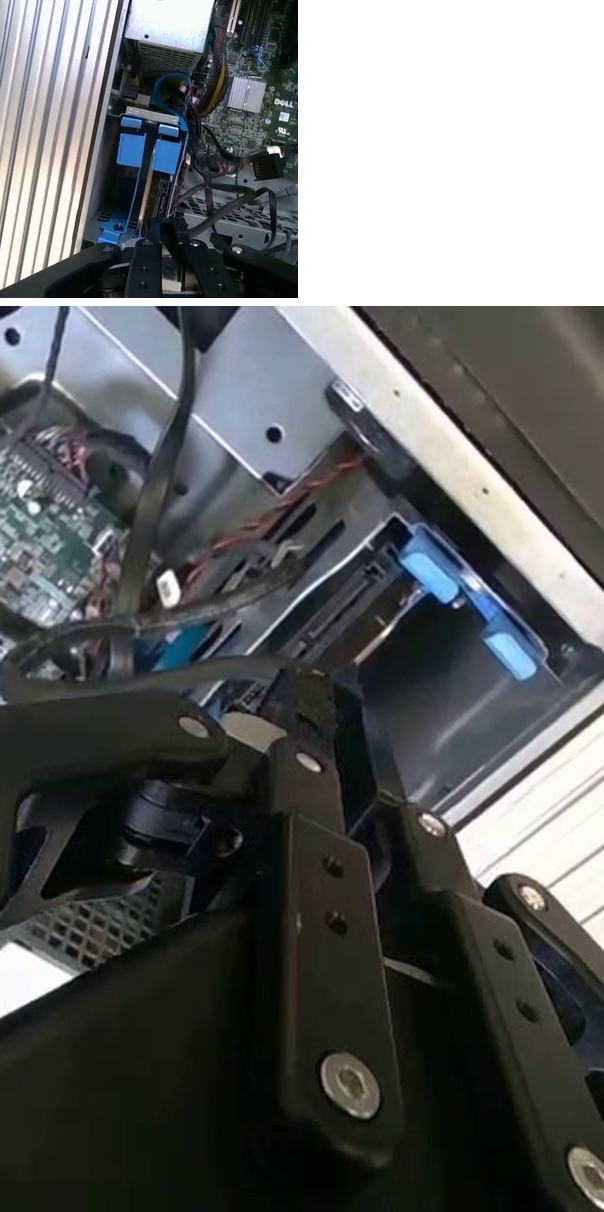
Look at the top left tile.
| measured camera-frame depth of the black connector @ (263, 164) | 13.8 cm. |
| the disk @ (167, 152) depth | 20.3 cm. |
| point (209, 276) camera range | 8.3 cm. |
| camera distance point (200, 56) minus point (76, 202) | -17.3 cm. |
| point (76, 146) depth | 36.3 cm. |
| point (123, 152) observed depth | 20.3 cm. |
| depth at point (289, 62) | 28.3 cm. |
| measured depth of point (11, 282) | 37.8 cm. |
